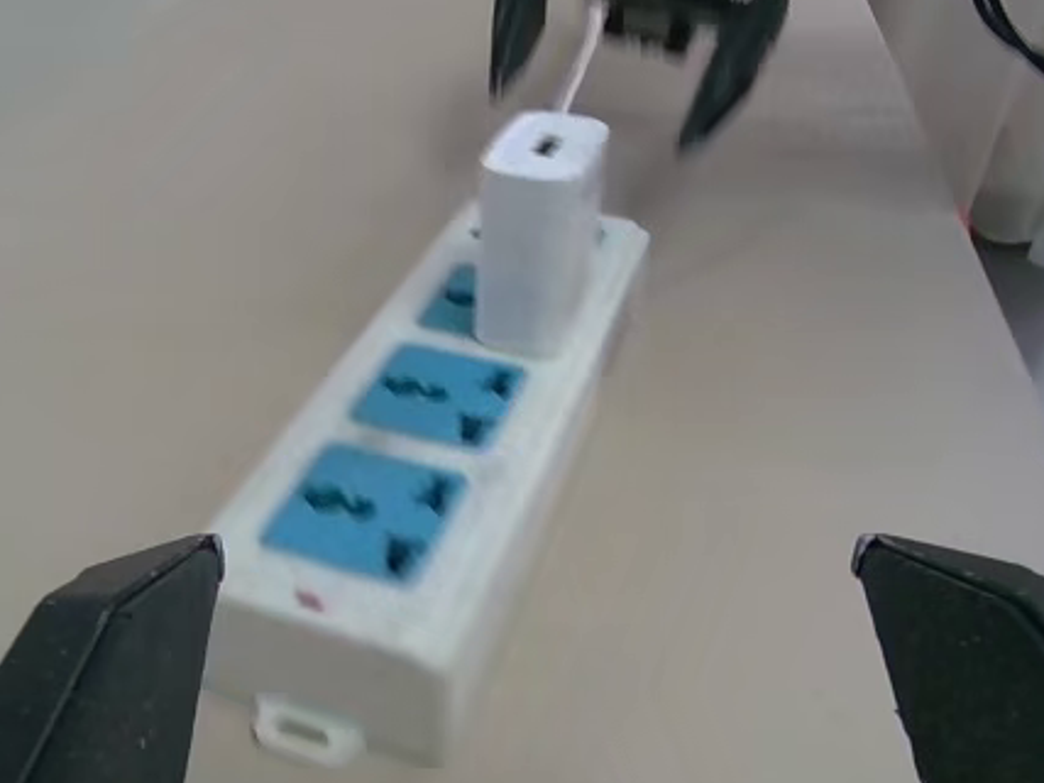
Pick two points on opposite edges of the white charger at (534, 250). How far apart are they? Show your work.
Real size ~ 5.6 cm
Opposite edges: (524, 356), (548, 112)
Apparent size = sqrt((548 - 524)**2 + (356 - 112)**2) = 245 px
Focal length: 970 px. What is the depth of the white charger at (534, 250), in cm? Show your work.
Distance = focal length * real size / apparent size = 970 * 5.6 / 245 = 22.2 cm
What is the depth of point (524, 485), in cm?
20.0
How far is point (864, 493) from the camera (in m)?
0.24
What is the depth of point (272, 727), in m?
0.19
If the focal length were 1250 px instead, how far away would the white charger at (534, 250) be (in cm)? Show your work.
Distance = focal length * real size / apparent size = 1250 * 5.6 / 245 = 28.6 cm
